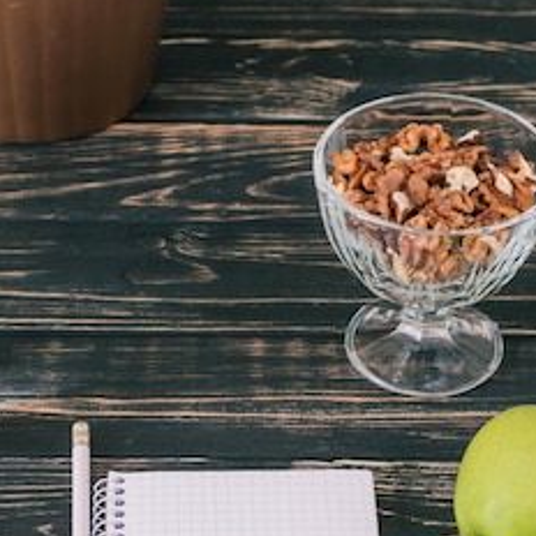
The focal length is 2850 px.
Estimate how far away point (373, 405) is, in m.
1.255
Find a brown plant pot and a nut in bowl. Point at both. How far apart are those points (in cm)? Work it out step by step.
Brown plant pot: at (28, 1), depth: about 135.9 cm
Nut in bowl: at (433, 229), depth: about 121.4 cm
Gap across the image: about 21.3 cm
Depth gap = 135.9 - 121.4 = 14.5 cm
Straight-line distance = sqrt(gap across the image^2 + depth gap^2) = sqrt(21.3^2 + 14.5^2) = 25.8 cm
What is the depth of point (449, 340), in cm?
128.9
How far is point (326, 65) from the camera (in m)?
1.480
